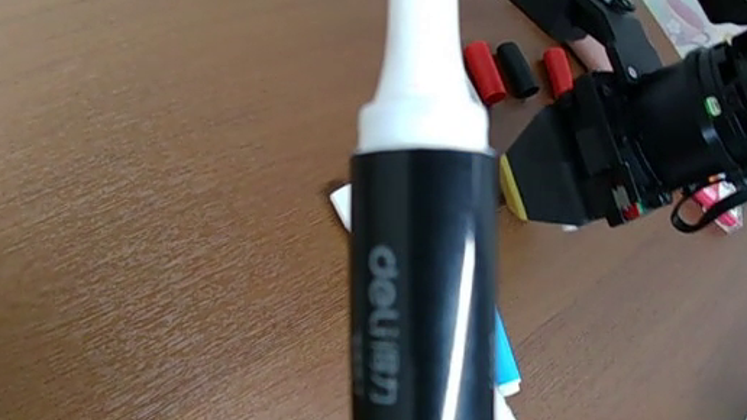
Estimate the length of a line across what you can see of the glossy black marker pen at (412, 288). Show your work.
Real span ≈ 1.2 cm
Endpoints: (352, 288), (494, 288)
Span in pixels = 494 − 352 = 142 px
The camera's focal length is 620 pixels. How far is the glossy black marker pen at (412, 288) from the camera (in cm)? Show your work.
Distance from the camera = focal length × real span / span in pixels = 620 × 1.2 / 142 = 5.2 cm
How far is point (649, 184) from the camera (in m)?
0.26
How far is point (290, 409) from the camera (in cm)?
24.3
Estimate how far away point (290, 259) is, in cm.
26.8
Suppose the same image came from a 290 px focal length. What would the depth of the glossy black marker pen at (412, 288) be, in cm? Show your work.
Distance from the camera = focal length × real span / span in pixels = 290 × 1.2 / 142 = 2.5 cm
